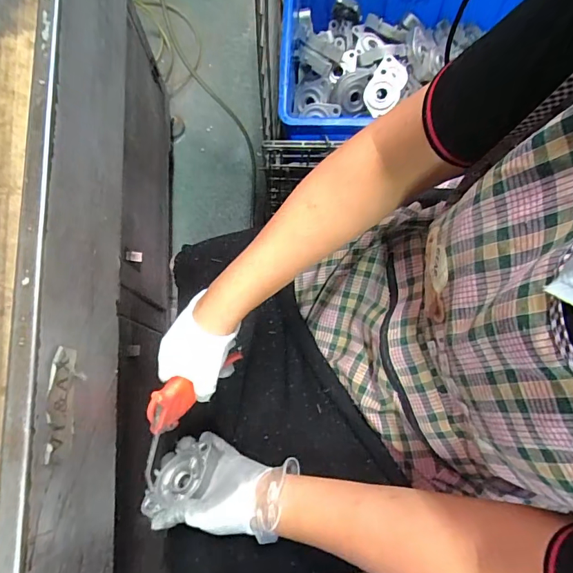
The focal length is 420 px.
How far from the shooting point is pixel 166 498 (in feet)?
1.635

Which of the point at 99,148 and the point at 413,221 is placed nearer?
the point at 99,148

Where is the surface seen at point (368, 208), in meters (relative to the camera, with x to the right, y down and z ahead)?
(0.077, -0.073, 0.396)

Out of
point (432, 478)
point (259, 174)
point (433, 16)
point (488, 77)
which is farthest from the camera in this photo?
point (259, 174)

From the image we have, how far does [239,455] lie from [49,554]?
0.262 metres

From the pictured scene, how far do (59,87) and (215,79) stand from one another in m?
1.097

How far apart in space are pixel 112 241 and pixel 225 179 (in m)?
0.895

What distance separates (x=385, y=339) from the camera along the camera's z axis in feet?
1.405

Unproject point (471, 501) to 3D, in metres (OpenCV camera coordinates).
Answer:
(0.160, 0.186, 0.363)

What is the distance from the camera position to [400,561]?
13.56 inches

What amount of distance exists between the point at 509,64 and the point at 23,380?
0.400 meters

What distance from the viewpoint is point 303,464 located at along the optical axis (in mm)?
494

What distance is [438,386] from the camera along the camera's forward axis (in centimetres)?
40.3

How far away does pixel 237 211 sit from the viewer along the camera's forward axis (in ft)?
4.088

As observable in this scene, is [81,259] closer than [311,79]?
Yes

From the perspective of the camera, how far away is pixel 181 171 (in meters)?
1.260

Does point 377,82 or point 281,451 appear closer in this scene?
point 281,451

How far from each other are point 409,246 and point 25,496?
387mm

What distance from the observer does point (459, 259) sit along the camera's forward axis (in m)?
0.295

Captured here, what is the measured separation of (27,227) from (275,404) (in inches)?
14.02

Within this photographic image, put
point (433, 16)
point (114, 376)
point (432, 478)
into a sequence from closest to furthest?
point (114, 376)
point (432, 478)
point (433, 16)

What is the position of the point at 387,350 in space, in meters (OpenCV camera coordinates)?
(0.102, 0.064, 0.423)

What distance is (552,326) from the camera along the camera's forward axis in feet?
0.684
